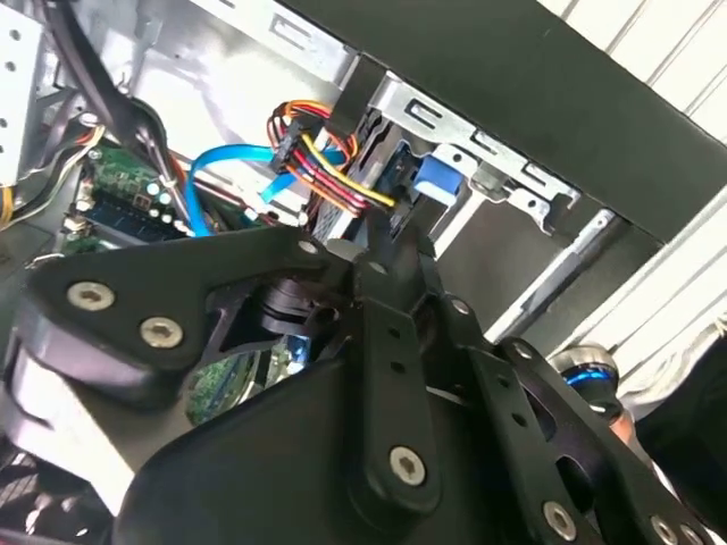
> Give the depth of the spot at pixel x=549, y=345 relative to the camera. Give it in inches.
7.6 in
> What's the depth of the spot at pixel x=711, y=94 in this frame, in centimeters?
31.0 cm
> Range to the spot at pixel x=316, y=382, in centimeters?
7.9 cm
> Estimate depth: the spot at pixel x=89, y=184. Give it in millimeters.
315 mm
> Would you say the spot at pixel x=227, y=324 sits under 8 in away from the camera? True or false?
true
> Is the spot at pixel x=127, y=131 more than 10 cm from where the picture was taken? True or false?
true
